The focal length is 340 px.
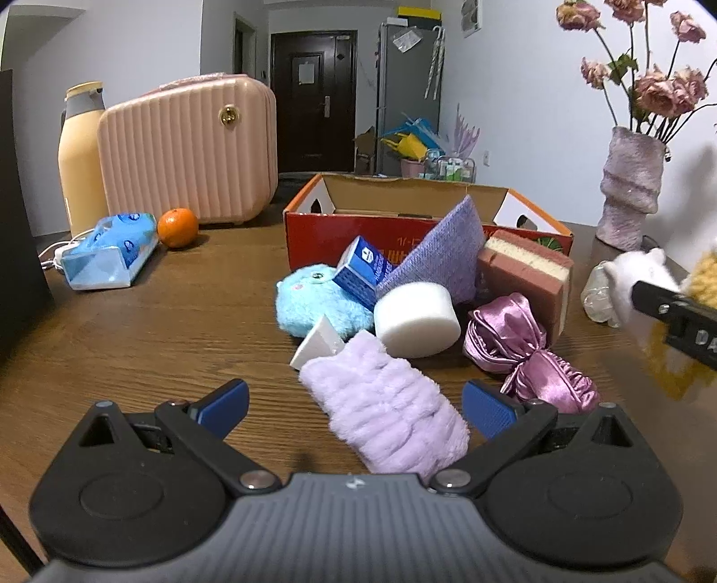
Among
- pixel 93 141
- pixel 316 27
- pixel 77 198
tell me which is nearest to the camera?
pixel 93 141

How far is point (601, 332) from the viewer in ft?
0.944

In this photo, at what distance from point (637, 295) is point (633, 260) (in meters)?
0.035

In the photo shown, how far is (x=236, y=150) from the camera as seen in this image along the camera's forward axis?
43.4 centimetres

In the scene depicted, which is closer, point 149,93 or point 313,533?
point 313,533

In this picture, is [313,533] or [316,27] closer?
[313,533]

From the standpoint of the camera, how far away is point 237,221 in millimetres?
498

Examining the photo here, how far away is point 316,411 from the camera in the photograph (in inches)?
8.36

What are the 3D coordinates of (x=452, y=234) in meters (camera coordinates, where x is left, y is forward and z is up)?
(-0.066, 0.223, 0.045)

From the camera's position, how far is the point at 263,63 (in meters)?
3.495

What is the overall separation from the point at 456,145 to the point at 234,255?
2.287 meters

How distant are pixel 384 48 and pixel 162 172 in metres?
2.789

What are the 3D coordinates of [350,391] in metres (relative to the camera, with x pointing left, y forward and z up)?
(0.003, 0.168, -0.047)

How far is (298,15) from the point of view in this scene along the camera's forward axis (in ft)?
10.713

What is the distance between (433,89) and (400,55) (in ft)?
1.425

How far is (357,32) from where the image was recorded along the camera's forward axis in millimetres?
3480

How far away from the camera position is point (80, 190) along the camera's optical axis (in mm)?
443

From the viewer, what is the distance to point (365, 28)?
343.7 cm

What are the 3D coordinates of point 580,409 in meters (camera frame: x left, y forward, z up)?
(-0.129, 0.155, -0.063)

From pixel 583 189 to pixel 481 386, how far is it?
1.130 meters

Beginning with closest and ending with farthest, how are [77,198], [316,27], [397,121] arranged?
1. [77,198]
2. [397,121]
3. [316,27]

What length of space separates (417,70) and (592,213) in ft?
7.705

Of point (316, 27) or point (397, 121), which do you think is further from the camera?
point (316, 27)
